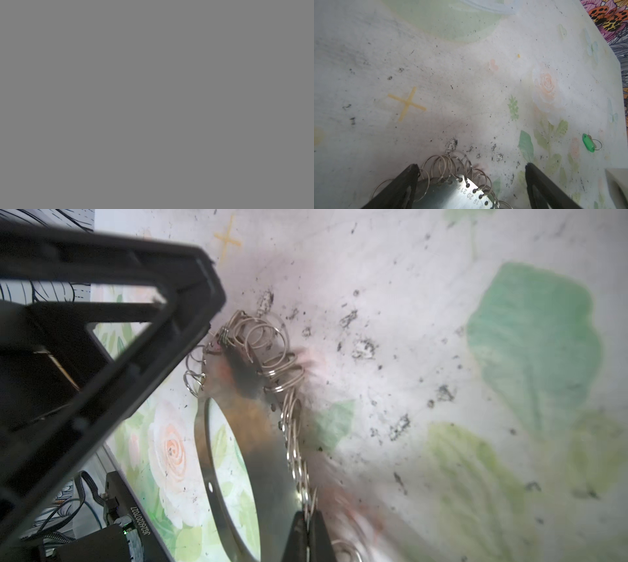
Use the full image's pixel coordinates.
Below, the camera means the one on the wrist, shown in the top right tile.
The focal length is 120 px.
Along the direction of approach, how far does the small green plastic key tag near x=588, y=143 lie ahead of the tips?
Approximately 14.9 centimetres.
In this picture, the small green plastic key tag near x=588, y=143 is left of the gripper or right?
Easy: right.
